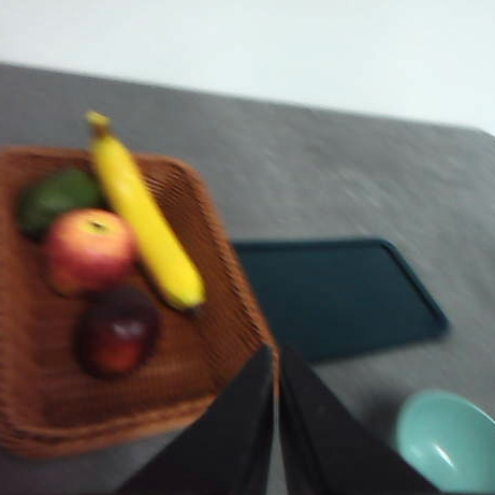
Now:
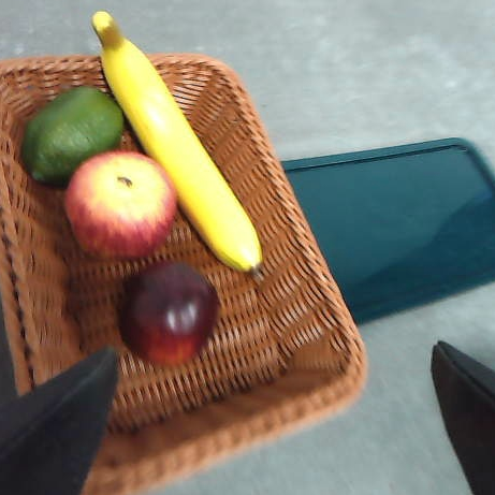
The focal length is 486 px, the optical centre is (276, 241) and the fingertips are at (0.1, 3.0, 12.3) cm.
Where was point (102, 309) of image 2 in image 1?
[60, 334]
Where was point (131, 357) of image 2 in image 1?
[80, 373]
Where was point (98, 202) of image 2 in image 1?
[70, 237]
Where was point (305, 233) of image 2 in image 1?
[241, 280]
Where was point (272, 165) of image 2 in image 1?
[218, 232]
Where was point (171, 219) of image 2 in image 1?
[129, 261]
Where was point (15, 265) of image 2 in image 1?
out of view
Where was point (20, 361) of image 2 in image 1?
out of view
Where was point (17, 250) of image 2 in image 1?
out of view
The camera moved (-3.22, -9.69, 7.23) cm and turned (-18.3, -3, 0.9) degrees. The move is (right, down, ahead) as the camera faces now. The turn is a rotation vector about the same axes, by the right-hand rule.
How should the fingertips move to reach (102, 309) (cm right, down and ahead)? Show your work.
Match in image 1: (60, 334)
Lens distortion: small
Without the rotation = (60, 334) rotated by (18.3, 3, -0.9) degrees = (92, 180)
Shift in y = 180 - 309 = -129 px
Pixels from centre = 180 - 241 = -61 px
Depth = (focal length · move down - pixels from centre · move ahead) / shift = (486 · (-9.69) - (-61) · 7.23) / (-129) = (-4709.34 - (-441.03)) / (-129) = -4268.31 / (-129) = 33.1 cm
Right of the camera = (x - centre x) · depth / focal length = (102 - 276) · 33.1 / 486 = -11.9 cm
Down from the camera = (y - centre y) · depth / focal length = (309 - 241) · 33.1 / 486 = 4.6 cm
Offset = (right, down, depth) - fingertips = (-11.9, 4.6, 33.1) - (0.1, 3.0, 12.3) = (-12.0, 1.6, 20.8) cm
Between the fingers? no
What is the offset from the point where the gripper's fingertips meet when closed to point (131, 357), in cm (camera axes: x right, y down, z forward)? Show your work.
Match in image 1: (80, 373)
Lens distortion: small
Without the rotation = (80, 373) rotated by (18.3, 3, -0.9) degrees = (116, 216)
Shift in y = 216 - 357 = -141 px
Pixels from centre = 216 - 241 = -25 px
Depth = (focal length · move down - pixels from centre · move ahead) / shift = (486 · (-9.69) - (-25) · 7.23) / (-141) = (-4709.34 - (-180.75)) / (-141) = -4528.59 / (-141) = 32.1 cm
Right of the camera = (x - centre x) · depth / focal length = (131 - 276) · 32.1 / 486 = -9.6 cm
Down from the camera = (y - centre y) · depth / focal length = (357 - 241) · 32.1 / 486 = 7.7 cm
Offset = (right, down, depth) - fingertips = (-9.6, 7.7, 32.1) - (0.1, 3.0, 12.3) = (-9.7, 4.7, 19.8) cm
Between the fingers? no
